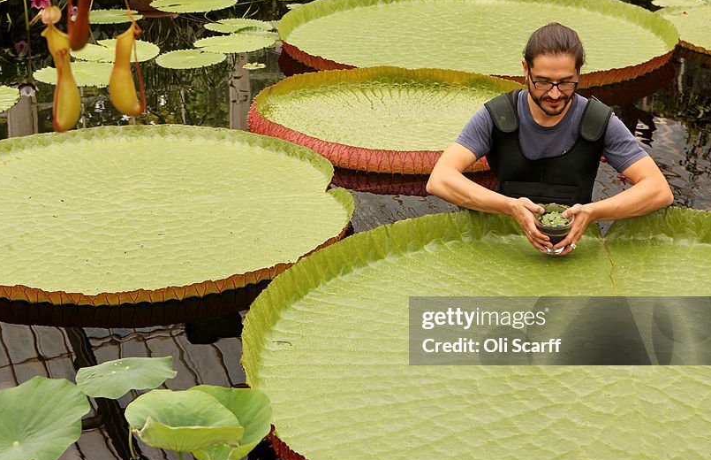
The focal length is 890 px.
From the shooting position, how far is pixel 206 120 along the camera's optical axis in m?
3.92

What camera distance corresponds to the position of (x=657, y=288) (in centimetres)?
235

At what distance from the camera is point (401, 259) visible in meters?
2.52

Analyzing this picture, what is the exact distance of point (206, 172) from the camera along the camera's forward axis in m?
3.15

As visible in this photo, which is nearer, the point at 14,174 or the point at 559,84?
the point at 559,84

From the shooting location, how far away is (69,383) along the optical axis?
71.3 inches

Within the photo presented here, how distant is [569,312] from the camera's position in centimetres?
224

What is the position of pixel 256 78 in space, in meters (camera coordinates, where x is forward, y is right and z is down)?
(4.49, -0.50, -0.76)

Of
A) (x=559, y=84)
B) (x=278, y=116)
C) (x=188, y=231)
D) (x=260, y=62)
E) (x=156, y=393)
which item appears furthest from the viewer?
(x=260, y=62)

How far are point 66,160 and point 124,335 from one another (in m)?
1.04

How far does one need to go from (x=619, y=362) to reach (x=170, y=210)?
1.49m

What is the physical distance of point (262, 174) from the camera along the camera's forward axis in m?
3.15

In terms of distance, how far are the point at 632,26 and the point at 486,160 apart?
2109mm

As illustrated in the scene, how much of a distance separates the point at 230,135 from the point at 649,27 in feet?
8.93

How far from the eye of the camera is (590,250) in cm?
252

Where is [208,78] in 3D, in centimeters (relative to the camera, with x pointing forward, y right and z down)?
(445, -74, -76)

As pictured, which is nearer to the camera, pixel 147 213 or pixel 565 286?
pixel 565 286

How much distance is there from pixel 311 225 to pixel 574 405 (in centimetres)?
113

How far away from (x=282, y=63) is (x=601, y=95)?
164 cm

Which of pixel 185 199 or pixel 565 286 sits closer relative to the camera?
pixel 565 286

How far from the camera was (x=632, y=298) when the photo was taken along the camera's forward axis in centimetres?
230

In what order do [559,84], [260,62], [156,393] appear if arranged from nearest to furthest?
[156,393], [559,84], [260,62]

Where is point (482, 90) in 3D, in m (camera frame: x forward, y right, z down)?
(3.96, 0.56, -0.61)
